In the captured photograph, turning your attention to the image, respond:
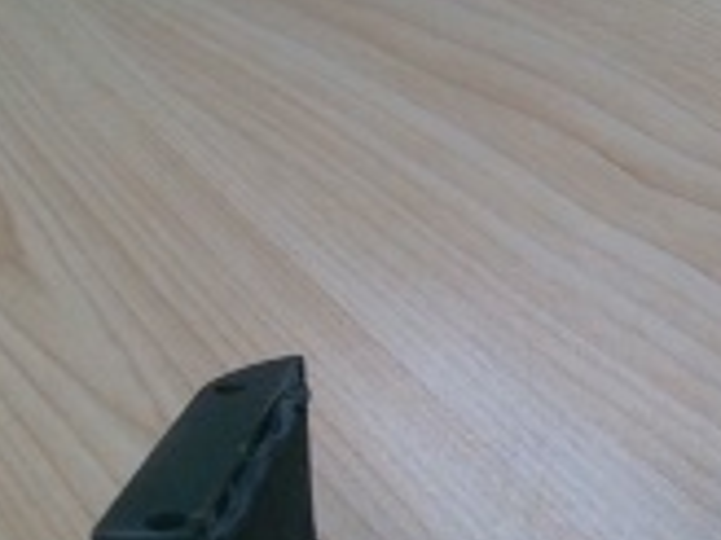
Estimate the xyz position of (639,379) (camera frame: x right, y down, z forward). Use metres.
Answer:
(0.047, 0.019, 0.156)

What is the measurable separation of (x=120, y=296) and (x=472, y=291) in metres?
0.063

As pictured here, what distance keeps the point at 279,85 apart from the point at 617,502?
0.127m

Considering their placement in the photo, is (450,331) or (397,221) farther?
(397,221)

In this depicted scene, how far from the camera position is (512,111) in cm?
21.4

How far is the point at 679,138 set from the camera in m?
0.205

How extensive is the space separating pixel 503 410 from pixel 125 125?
0.108 meters

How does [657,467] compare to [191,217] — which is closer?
[657,467]

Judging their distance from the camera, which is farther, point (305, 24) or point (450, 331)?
point (305, 24)

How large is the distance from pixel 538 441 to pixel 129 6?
161 millimetres

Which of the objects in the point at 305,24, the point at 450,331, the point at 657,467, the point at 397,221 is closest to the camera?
the point at 657,467

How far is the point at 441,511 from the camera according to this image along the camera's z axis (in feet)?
0.460

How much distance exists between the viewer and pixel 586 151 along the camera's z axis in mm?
202

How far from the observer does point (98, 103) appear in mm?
220

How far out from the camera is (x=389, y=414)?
154 millimetres

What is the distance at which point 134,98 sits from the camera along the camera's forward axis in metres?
0.221

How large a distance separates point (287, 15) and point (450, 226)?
0.287 feet

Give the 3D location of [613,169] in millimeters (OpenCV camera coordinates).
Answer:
(53, -21, 198)

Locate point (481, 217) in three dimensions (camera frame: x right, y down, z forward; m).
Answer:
(0.024, -0.010, 0.188)

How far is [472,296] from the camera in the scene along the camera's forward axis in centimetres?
17.3

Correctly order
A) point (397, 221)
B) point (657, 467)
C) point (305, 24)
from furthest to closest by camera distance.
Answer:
point (305, 24) → point (397, 221) → point (657, 467)

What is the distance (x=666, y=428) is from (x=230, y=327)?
0.076 metres

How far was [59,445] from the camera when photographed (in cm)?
15.3
